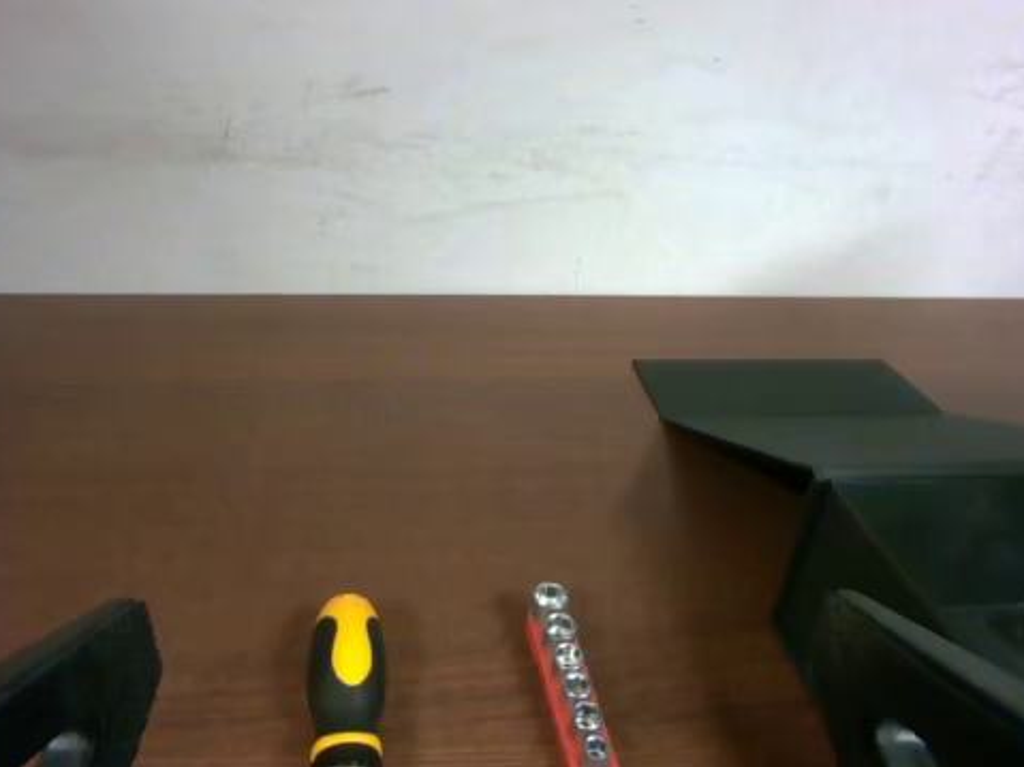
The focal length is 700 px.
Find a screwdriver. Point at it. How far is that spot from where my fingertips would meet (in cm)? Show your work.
Where the fingertips would meet: at (482, 632), depth ≈ 9.5 cm
Screwdriver: at (347, 663), depth ≈ 25.2 cm
Ahead = object depth - fingertip depth = 25.2 - 9.5 = 15.7 cm
Right of the fingertips ≈ -5.1 cm
Down from the fingertips ≈ 6.7 cm
Straight-line distance = √(ahead² + right² + down²) = √(15.7² + (-5.1)² + 6.7²) = 17.8 cm
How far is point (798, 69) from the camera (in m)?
0.551
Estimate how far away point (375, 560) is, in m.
0.339
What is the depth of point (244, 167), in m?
0.548
